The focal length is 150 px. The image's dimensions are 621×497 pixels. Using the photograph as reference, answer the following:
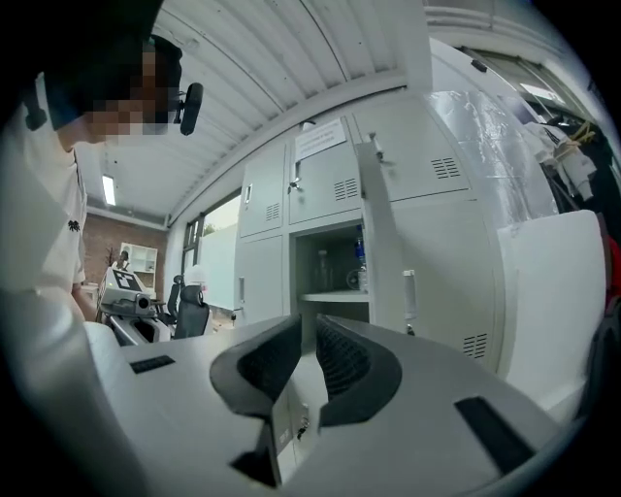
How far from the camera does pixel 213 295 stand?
2091mm

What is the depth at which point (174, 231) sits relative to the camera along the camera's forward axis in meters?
3.044

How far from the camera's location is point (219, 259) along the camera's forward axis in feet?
7.017

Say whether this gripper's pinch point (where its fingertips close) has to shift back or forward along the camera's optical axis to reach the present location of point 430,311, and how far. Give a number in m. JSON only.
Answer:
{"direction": "forward", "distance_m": 0.147}

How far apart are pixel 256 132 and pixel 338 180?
5.488ft

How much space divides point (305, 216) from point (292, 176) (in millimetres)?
194

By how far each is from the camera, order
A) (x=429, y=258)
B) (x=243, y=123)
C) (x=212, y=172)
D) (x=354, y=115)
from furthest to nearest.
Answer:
(x=212, y=172), (x=243, y=123), (x=354, y=115), (x=429, y=258)

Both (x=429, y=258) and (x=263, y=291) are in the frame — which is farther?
(x=263, y=291)

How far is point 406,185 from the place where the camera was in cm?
32.6

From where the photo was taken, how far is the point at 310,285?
54.4cm

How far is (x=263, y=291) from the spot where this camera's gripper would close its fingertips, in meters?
0.449

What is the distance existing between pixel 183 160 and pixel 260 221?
2321mm

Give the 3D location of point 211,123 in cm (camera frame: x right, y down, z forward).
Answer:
(-114.8, -140.7, 120.1)

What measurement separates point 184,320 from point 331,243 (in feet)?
4.812

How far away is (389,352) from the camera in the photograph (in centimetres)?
5.5

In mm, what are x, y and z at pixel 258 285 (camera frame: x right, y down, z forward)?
(-196, 153, 526)

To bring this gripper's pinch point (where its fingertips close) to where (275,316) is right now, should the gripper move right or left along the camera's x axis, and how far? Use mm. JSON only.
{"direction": "left", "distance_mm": 113}

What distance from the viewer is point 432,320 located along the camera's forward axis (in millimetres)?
246

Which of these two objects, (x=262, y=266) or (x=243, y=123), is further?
(x=243, y=123)

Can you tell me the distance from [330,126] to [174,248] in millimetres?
4286

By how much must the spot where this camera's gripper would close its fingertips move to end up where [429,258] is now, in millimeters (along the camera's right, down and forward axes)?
(275, -23, 170)

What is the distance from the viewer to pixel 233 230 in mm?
2063

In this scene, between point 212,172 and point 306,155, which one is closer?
point 306,155

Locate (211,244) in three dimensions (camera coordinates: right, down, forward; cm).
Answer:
(-183.5, -2.3, 240.7)

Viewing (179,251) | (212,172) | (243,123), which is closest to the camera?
(243,123)

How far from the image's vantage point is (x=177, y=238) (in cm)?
298.8

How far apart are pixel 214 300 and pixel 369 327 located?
267.7 centimetres
